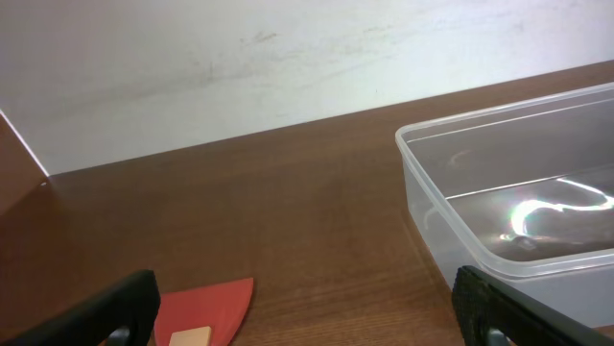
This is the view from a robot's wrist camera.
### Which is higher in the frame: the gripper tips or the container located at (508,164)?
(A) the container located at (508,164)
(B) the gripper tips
A

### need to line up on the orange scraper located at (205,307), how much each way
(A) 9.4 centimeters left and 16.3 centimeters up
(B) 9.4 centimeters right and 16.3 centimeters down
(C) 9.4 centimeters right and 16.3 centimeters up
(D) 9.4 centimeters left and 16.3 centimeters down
D

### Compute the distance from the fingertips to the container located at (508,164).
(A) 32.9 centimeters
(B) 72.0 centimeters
A

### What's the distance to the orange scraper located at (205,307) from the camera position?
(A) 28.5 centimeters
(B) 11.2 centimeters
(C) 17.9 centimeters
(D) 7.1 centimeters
A

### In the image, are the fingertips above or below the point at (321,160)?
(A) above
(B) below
B

